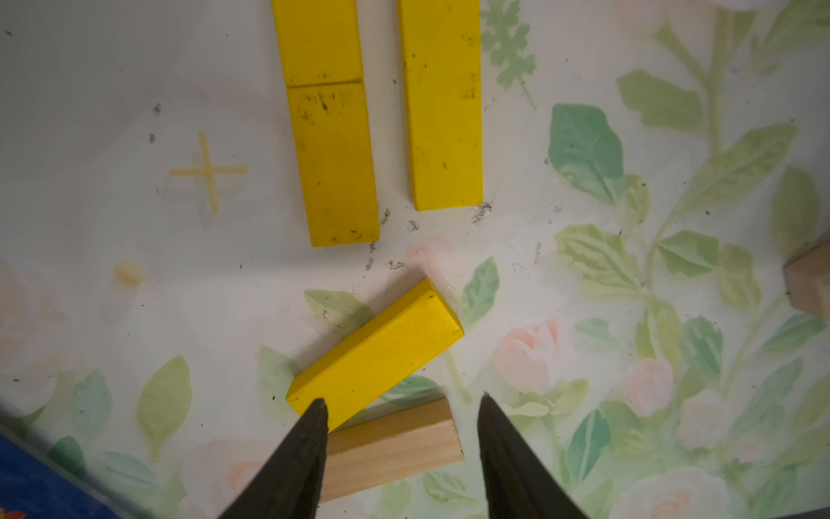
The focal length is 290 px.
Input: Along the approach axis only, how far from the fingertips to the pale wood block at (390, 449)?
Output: 3.4 centimetres
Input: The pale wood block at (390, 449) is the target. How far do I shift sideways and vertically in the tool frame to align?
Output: left 0.8 centimetres, then down 7.5 centimetres
